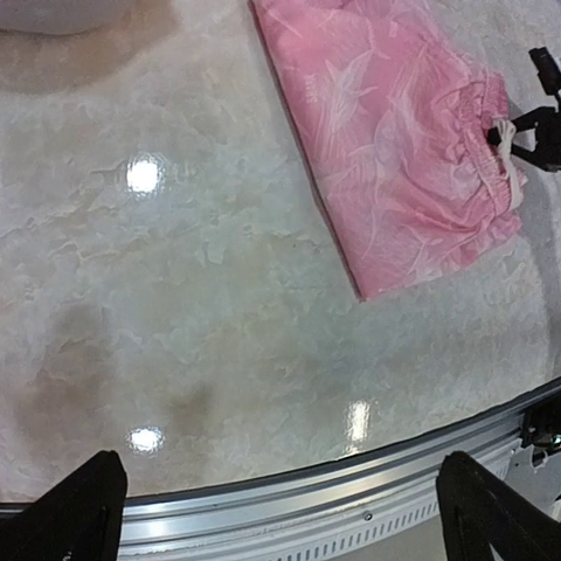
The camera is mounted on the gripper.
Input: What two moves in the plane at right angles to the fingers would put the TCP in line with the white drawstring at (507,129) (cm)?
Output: 24.8 right and 7.7 up
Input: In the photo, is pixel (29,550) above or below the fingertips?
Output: below
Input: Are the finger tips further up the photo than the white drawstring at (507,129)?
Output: no
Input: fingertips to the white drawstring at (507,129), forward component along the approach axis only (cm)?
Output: 34.0
